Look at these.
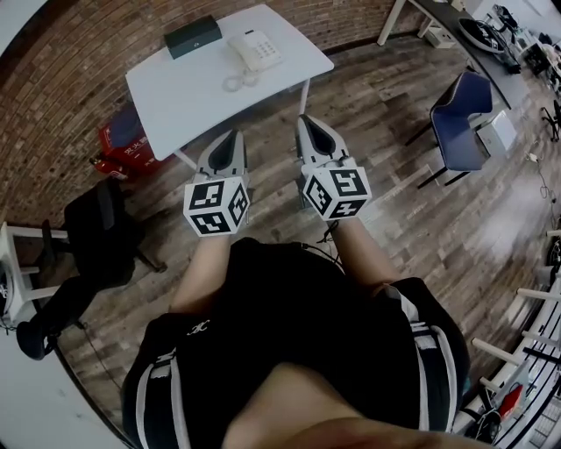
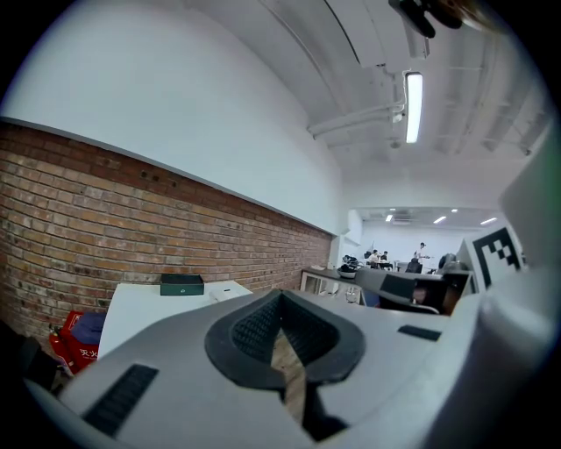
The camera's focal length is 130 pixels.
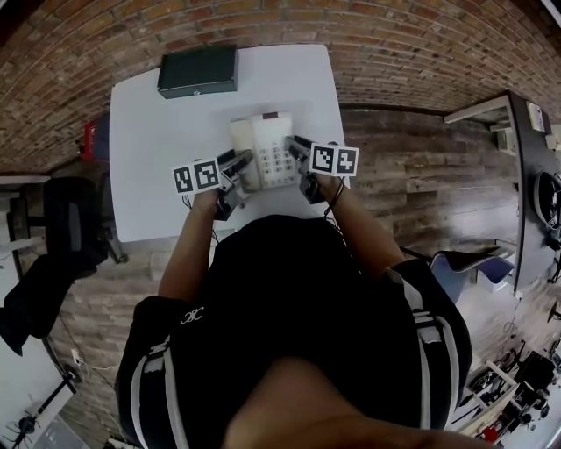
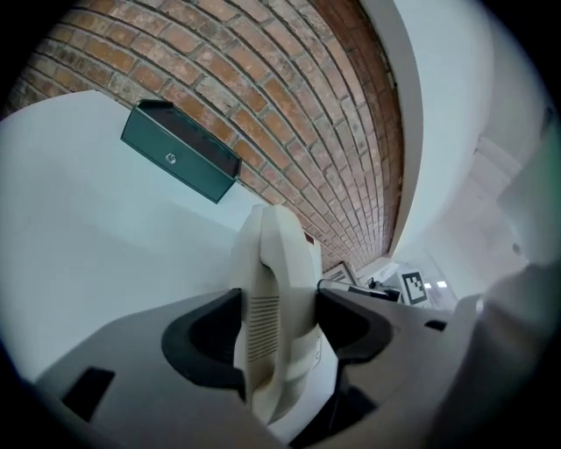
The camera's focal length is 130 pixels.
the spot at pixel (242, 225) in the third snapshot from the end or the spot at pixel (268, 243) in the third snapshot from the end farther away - The spot at pixel (268, 243) in the third snapshot from the end.
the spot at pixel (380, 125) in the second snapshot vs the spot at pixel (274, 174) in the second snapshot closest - The spot at pixel (274, 174) in the second snapshot.
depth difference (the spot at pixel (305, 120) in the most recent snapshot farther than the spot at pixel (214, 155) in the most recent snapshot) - 9 cm.
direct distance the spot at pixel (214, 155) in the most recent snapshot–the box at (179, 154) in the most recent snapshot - 8 cm.
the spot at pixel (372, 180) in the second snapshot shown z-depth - 279 cm.
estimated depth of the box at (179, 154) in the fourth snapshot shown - 19 cm.
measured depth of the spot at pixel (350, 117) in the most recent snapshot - 36 cm.
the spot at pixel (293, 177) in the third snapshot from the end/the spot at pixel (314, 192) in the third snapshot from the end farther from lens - The spot at pixel (314, 192) in the third snapshot from the end.
